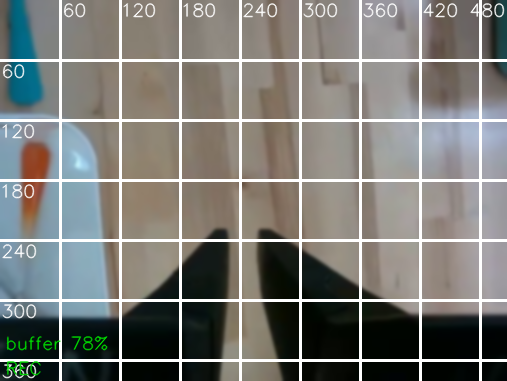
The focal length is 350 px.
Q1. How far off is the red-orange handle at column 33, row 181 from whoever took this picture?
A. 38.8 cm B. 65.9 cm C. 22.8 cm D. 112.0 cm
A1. C

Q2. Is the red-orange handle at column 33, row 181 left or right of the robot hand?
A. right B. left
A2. B

